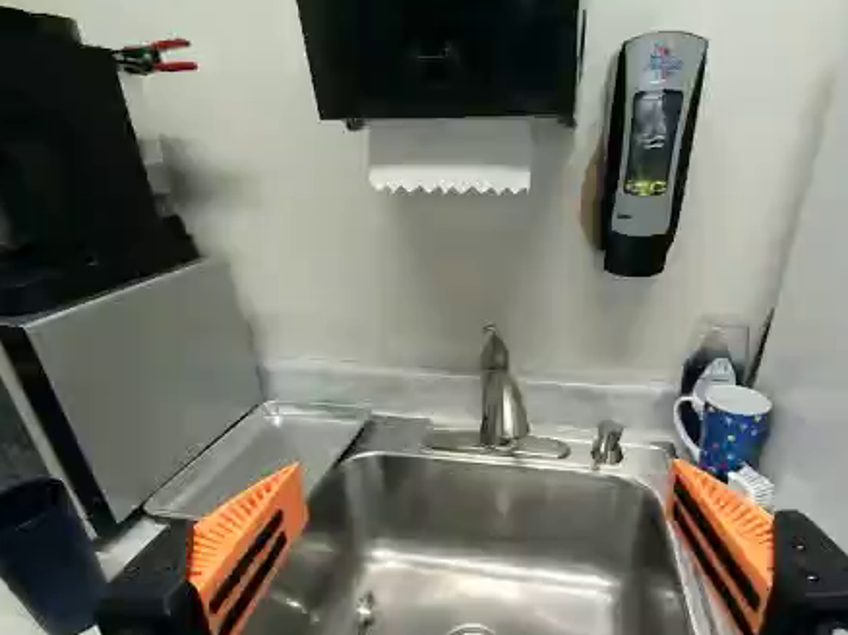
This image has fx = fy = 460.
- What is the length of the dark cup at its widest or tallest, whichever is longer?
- close to 176 mm
